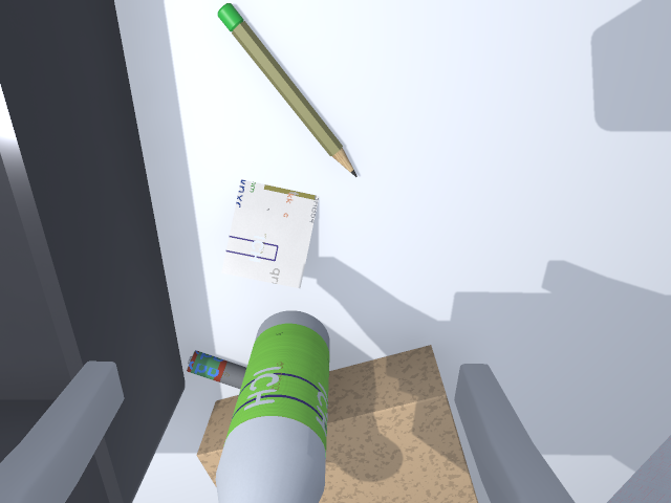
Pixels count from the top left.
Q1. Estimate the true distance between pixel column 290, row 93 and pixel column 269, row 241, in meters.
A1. 0.080

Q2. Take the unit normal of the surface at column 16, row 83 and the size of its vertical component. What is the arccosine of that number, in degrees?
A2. 90

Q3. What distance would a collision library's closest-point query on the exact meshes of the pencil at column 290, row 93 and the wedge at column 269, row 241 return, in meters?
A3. 0.023

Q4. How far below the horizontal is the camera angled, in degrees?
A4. 66

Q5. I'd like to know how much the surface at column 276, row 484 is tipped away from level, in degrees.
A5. 70

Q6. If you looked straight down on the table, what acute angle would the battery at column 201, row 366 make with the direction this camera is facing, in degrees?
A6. 68

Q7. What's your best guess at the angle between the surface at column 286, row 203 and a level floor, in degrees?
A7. 26

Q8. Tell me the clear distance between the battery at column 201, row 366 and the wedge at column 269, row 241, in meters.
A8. 0.071

